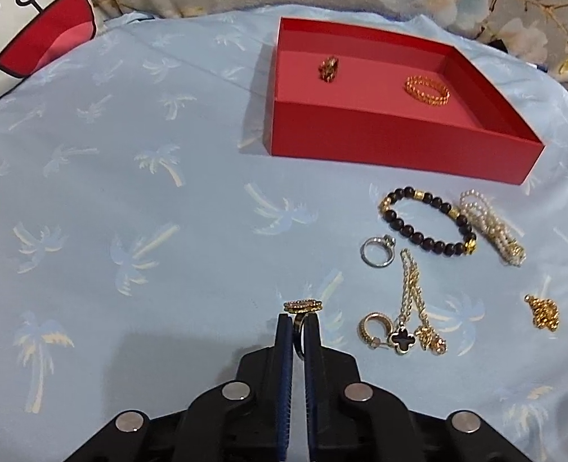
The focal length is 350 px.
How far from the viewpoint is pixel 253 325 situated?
0.169m

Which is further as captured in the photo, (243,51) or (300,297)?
(243,51)

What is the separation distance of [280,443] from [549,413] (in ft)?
0.578

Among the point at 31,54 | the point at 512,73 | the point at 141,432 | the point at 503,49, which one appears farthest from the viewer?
the point at 503,49

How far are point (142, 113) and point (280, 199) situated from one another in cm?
17.2

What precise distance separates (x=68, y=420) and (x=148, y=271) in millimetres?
94

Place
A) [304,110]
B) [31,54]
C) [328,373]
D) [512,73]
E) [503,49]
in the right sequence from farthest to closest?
[503,49]
[512,73]
[31,54]
[304,110]
[328,373]

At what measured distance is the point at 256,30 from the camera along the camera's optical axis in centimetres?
42.8

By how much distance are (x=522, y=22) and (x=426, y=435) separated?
71.4 cm

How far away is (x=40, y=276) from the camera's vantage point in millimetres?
172

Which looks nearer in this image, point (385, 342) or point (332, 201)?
point (385, 342)

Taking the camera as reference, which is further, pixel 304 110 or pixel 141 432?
pixel 304 110

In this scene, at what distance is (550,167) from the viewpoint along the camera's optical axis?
1.012 ft

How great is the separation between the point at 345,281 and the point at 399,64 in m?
0.364

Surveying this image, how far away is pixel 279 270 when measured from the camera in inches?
7.58

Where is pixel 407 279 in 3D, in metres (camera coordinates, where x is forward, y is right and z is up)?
(0.195, 0.073, -0.029)

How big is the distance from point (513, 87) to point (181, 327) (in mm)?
538

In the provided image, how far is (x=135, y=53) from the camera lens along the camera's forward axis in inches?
14.57

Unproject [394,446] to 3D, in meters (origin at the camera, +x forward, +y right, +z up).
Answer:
(0.057, 0.022, -0.043)

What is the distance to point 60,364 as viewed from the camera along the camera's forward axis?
0.140 metres

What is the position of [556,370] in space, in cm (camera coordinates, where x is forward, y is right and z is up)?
(15.2, 16.8, -8.7)

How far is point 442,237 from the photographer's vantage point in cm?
22.0

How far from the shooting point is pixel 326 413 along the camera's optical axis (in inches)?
2.88
